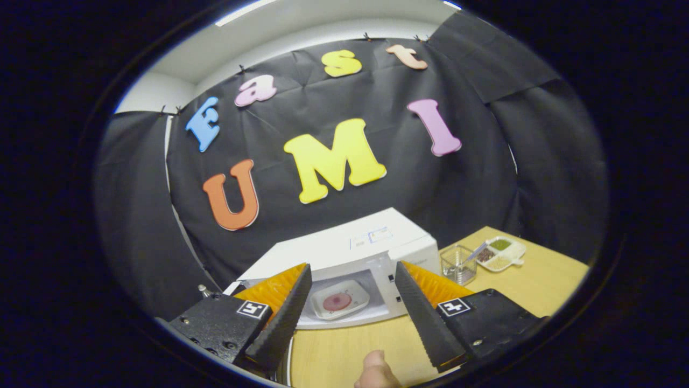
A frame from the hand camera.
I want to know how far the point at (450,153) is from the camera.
Estimated at 637 mm.
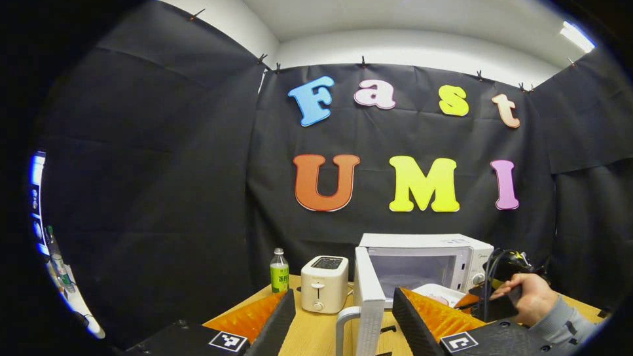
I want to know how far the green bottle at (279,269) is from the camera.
Estimated at 552 mm.
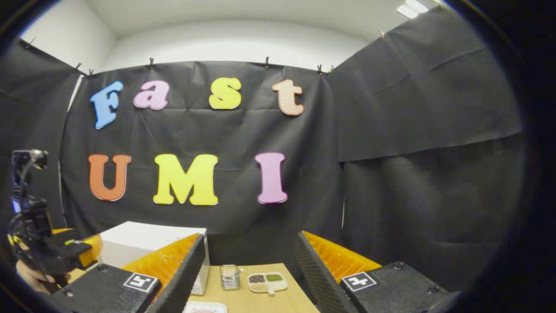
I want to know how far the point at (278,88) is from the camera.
Estimated at 1167 mm.
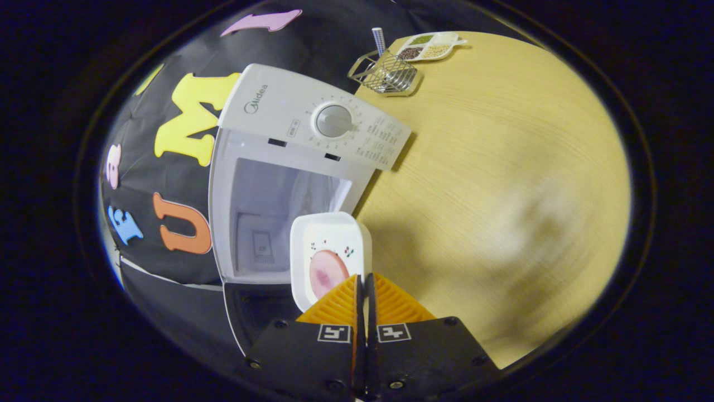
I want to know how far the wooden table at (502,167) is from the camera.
Estimated at 137 mm.
